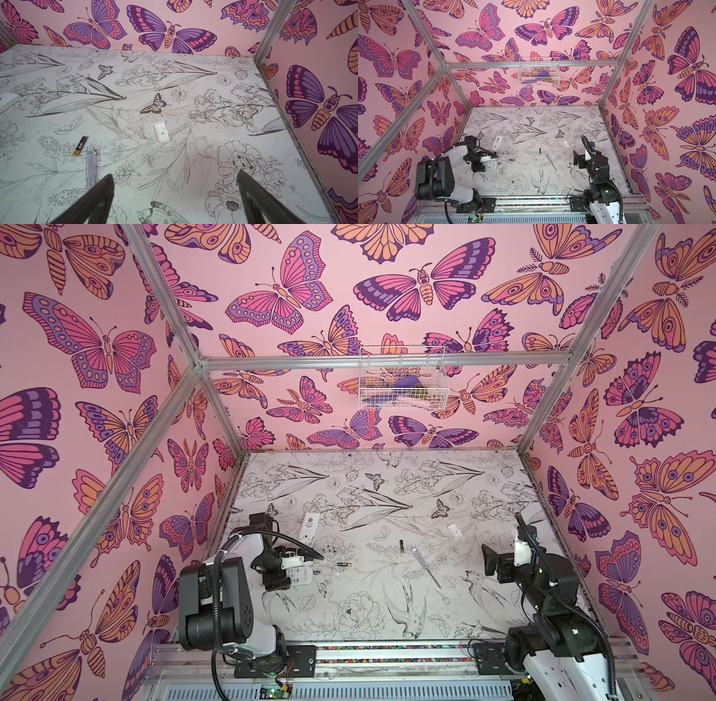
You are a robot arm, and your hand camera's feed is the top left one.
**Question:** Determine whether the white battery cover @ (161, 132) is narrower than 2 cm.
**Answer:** No

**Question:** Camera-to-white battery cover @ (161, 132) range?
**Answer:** Approximately 32.4 cm

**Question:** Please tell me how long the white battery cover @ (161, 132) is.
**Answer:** Approximately 5.3 cm

